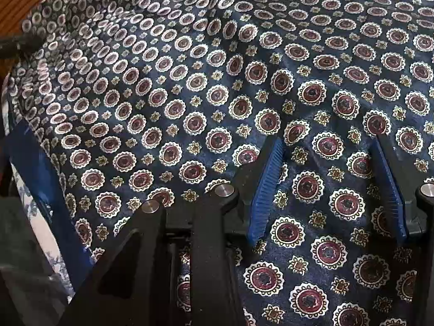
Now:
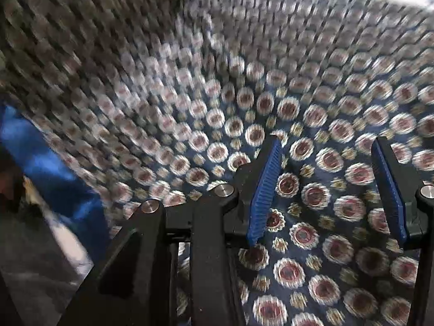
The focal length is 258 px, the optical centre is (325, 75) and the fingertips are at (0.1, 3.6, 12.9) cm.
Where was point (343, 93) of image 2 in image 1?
[379, 73]
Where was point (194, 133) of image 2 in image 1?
[189, 111]
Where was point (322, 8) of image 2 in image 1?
out of view
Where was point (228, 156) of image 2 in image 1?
[232, 146]
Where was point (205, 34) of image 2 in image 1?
out of view
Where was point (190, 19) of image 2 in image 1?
out of view
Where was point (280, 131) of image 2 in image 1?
[300, 118]
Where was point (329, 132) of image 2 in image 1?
[364, 123]
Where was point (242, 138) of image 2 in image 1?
[251, 123]
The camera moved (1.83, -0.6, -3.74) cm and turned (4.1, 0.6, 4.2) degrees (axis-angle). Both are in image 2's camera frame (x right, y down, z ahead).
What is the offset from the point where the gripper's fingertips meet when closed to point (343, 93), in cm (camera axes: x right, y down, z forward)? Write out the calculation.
Same point in image 1: (379, 73)
Lens distortion: small
Without the rotation = (379, 73) rotated by (-4.1, -0.6, -4.2) degrees = (377, 88)
Shift in x = 377 − 343 = 34 px
Pixels from centre = 377 − 325 = 52 px
Depth = (focal length × move right − pixels from centre × move ahead) ÷ shift = (258 × 1.83 − 52 × (-3.74)) ÷ 34 = (472.14 − (-194.48)) ÷ 34 = 666.62 ÷ 34 = 19.6 cm
Right of the camera = (x − centre x) × depth ÷ focal length = (343 − 325) × 19.6 ÷ 258 = 1.4 cm
Down from the camera = (y − centre y) × depth ÷ focal length = (93 − 75) × 19.6 ÷ 258 = 1.4 cm
From the fingertips = (right, down, depth) − fingertips = (1.4, 1.4, 19.6) − (0.1, 3.6, 12.9) = (1.3, -2.2, 6.7) cm
Would closing now pinch that exact spot? no
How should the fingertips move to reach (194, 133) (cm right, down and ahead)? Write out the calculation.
Same point in image 1: (189, 111)
Lens distortion: too large to triangulate
Depth ≈ 17.6 cm
Right of the camera ≈ -10.1 cm
Down from the camera ≈ 4.4 cm
From the fingertips = (right, down, depth) − fingertips = (-10.1, 4.4, 17.6) − (0.1, 3.6, 12.9) = (-10.2, 0.8, 4.7) cm
Would closing now pinch that exact spot? no
